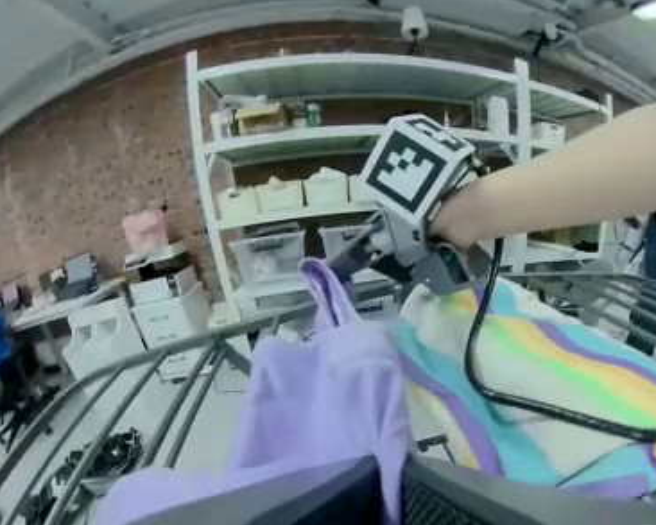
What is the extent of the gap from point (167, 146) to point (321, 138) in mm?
1331

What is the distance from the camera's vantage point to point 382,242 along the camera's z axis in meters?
0.260

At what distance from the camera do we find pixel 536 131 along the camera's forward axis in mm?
1572

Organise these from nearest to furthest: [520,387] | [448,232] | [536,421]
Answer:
[536,421]
[520,387]
[448,232]

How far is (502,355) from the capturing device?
0.204m

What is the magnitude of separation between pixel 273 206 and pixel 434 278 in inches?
54.48

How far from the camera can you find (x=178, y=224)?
216.5 centimetres

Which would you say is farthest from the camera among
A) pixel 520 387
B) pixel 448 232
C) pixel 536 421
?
pixel 448 232

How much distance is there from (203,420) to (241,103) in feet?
5.798

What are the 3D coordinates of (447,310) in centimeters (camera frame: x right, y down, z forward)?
(14.7, 5.7, 31.1)

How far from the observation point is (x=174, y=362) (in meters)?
1.822

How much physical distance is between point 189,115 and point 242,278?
4.639 feet

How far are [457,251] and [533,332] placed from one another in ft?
0.377

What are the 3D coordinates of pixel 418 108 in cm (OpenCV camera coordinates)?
(66.4, -126.2, 203.5)

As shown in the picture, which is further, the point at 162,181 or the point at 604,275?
the point at 162,181

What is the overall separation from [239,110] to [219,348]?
1.356 m

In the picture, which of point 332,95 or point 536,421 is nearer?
point 536,421

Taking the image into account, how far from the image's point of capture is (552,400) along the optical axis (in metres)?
0.136

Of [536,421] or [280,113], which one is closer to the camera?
[536,421]

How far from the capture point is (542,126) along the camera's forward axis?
1523 millimetres

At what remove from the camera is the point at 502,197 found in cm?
19.9

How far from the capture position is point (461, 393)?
231mm

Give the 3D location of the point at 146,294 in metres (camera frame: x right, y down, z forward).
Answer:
(-1.251, 0.168, 1.753)
